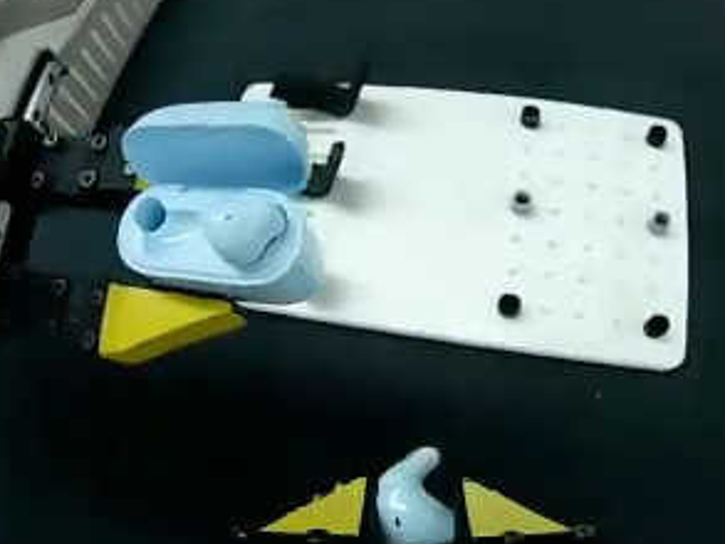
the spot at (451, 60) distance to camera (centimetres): 34.0
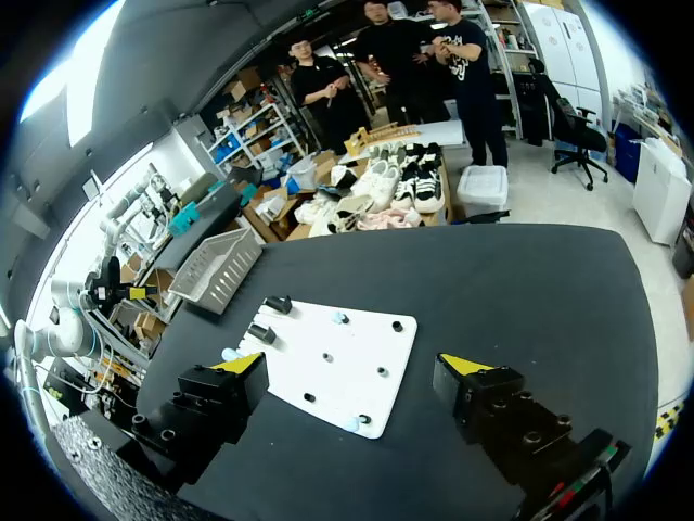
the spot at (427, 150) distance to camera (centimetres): 101.2
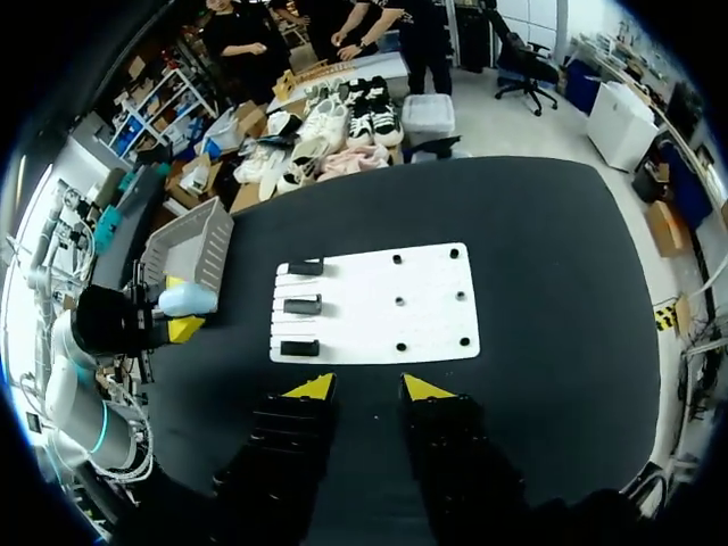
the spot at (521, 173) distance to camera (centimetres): 34.4
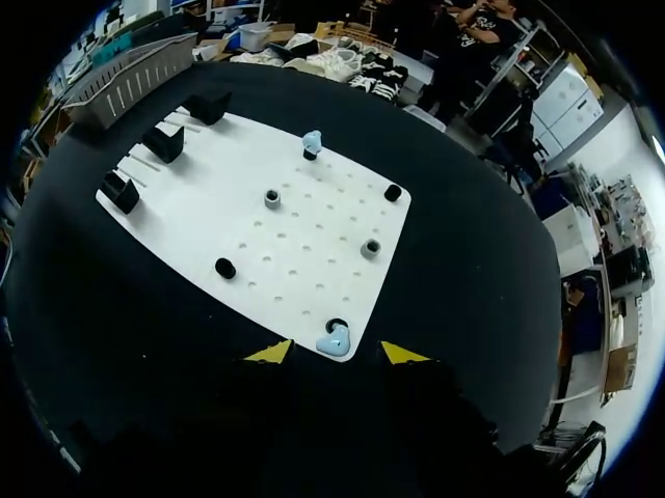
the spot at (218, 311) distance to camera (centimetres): 13.0
